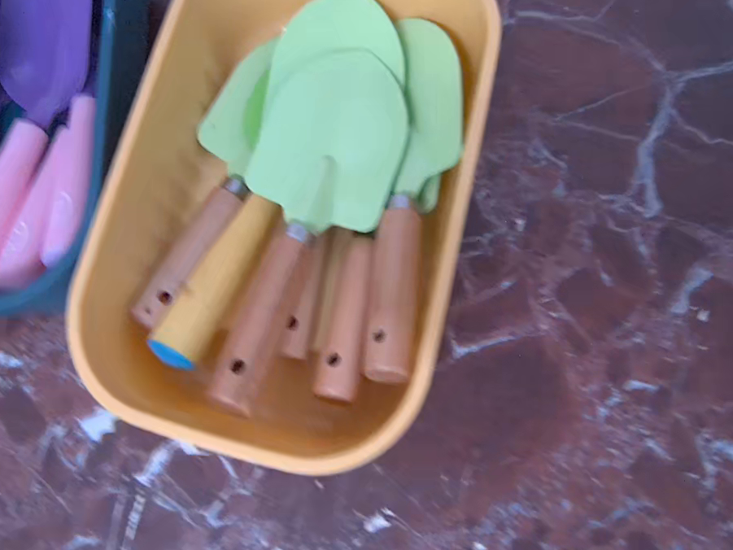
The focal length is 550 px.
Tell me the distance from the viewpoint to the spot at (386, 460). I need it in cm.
28.3 centimetres.
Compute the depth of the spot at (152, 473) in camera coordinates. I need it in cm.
29.0 centimetres.
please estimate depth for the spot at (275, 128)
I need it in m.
0.297 metres.
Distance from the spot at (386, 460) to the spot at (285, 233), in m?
0.121 metres.
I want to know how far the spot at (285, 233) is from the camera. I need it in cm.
27.7 centimetres.
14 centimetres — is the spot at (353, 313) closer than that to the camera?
No.
